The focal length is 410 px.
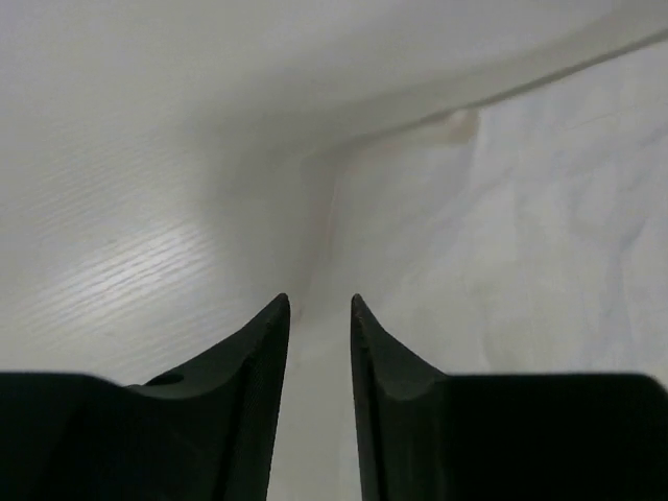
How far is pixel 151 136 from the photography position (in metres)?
0.223

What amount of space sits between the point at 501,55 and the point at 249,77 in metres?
0.158

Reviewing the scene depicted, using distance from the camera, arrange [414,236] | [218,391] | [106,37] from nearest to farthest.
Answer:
[218,391], [106,37], [414,236]

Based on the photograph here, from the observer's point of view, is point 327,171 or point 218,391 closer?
point 218,391

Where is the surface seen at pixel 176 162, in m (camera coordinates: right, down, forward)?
(-0.088, -0.051, 0.228)

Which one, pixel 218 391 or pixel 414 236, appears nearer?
pixel 218 391

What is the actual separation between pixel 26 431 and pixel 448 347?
0.275 meters

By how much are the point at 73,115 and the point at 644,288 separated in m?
0.394

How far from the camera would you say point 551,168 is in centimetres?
27.6

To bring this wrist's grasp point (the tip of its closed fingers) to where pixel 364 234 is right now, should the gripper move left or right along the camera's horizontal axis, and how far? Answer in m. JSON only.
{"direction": "right", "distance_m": 0.025}

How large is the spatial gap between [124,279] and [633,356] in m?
0.364

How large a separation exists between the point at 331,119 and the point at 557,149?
0.157 meters

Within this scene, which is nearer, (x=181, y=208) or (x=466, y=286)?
(x=181, y=208)

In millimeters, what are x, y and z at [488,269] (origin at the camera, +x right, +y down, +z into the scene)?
(105, 10, 278)

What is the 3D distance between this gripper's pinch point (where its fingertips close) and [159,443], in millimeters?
103

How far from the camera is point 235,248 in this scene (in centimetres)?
24.2

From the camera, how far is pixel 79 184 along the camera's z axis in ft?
0.720

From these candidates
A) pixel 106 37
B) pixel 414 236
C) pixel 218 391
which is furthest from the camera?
pixel 414 236

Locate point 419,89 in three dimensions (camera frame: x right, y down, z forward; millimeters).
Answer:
(52, -101, 249)

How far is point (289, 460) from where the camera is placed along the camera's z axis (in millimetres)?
271

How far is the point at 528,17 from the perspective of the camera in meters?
0.257

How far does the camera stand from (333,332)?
10.35 inches

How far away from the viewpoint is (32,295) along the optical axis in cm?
22.3

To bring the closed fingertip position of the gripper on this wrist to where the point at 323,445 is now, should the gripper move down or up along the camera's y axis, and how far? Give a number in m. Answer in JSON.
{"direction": "down", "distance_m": 0.111}

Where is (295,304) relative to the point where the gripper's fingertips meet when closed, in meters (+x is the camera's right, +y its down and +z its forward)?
(-0.018, 0.014, 0.106)

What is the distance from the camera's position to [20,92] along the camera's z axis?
207 mm

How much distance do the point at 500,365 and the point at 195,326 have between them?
21.1 centimetres
